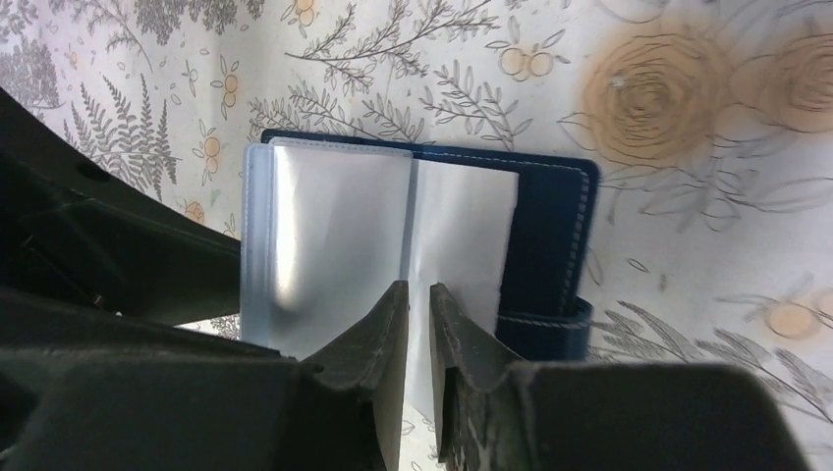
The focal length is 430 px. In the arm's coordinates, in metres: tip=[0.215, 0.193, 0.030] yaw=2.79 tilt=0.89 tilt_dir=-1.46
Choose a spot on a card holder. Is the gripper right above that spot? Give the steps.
Card holder: pixel (545, 314)
Going straight down, the gripper lands at: (423, 290)
Offset right in the image ≈ 0.043 m
Offset up in the image ≈ -0.004 m
Image right, in the arm's axes = (cos(yaw), sin(yaw)) = (cos(2.79), sin(2.79)) = (-0.939, 0.344)
Image up, in the arm's axes = (-sin(yaw), cos(yaw)) = (-0.344, -0.939)
Move = offset right · image right + offset up · image up = 0.043 · (-0.939, 0.344) + (-0.004) · (-0.344, -0.939) = (-0.039, 0.019) m
New position = tip + move = (0.215, 0.193) + (-0.039, 0.019) = (0.176, 0.212) m
Distance to move = √((-0.039)² + 0.019²) = 0.043 m
Lined up (within 0.02 m)? 0.043 ≥ 0.02, so no
